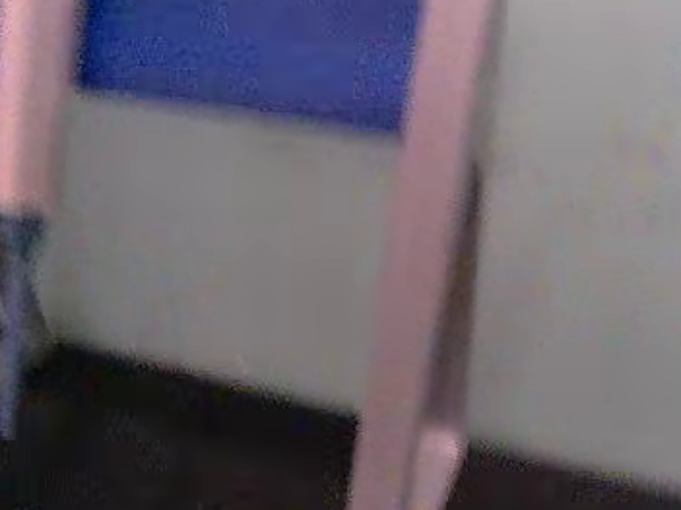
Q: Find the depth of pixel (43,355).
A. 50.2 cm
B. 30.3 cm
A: A
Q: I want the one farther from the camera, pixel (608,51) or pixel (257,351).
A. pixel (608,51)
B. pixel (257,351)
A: B
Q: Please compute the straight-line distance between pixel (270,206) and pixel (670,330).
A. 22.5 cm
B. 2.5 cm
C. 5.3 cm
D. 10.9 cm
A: A
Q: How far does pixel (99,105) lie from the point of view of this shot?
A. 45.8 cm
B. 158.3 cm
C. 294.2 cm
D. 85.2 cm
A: A
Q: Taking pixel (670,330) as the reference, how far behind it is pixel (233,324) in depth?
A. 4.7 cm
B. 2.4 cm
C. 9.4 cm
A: C
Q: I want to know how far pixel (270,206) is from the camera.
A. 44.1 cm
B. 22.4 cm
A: A
